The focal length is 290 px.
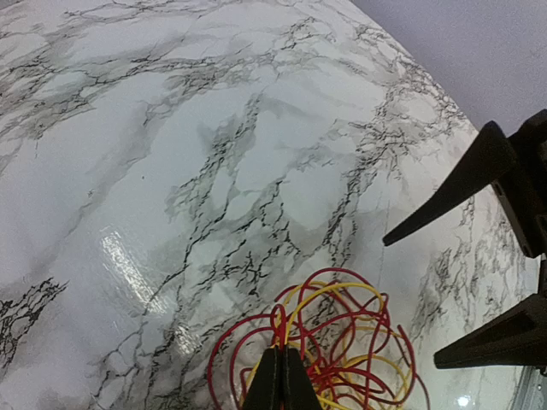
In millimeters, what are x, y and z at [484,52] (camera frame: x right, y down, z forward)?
(362, -279, 366)

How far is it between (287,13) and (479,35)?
1.134ft

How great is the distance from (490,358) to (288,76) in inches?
10.36

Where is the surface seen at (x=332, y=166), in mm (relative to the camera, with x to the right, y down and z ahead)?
(42, -35, 223)

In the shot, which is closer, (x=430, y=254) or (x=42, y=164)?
(x=42, y=164)

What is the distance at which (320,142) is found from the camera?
0.23 metres

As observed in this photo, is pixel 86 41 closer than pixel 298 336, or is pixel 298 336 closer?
pixel 298 336

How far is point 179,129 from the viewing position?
0.602 feet

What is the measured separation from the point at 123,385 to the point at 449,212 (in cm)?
31.5

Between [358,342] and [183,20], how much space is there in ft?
1.05

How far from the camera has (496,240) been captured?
0.29 m

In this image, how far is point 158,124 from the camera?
0.587 ft

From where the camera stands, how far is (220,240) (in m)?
0.17

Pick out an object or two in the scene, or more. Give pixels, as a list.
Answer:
- cables (342, 342)

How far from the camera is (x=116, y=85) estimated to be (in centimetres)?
17.7

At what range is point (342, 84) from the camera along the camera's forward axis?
28.1 centimetres

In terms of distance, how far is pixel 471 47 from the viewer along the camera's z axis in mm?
378

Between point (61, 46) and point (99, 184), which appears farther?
point (61, 46)
